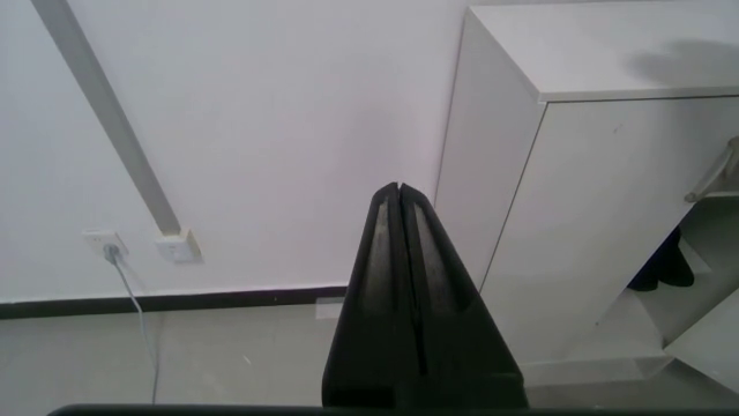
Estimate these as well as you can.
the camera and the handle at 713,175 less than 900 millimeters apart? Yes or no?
Yes.
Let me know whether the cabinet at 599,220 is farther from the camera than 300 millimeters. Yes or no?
Yes.
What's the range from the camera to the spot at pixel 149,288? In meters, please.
Looks like 0.931 meters.
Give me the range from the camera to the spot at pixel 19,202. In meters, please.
Roughly 0.710 meters.
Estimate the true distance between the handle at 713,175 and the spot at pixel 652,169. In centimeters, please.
I'd say 8.3 centimeters.
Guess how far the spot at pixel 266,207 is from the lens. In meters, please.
It's roughly 0.756 meters from the lens.
